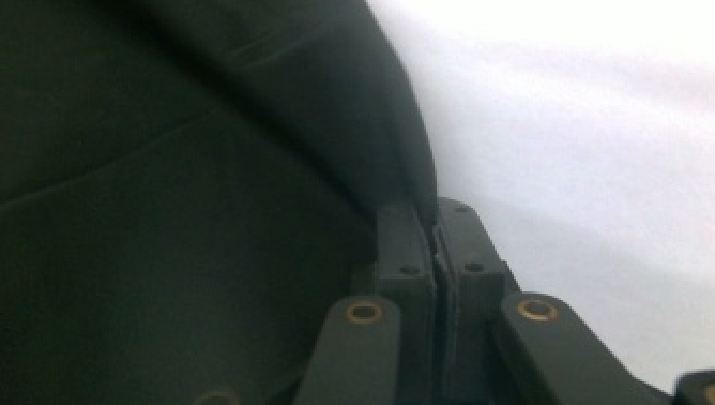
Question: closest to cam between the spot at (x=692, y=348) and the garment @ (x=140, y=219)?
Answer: The spot at (x=692, y=348) is closest.

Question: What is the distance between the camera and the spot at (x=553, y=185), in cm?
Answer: Around 12.5 cm.

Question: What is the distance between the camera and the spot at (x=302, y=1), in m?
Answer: 0.169 m from the camera.

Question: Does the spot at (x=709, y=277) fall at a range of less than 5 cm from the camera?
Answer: No.

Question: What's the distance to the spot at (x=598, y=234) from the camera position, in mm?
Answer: Close to 118 mm.

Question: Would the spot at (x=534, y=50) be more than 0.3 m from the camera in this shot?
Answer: No.

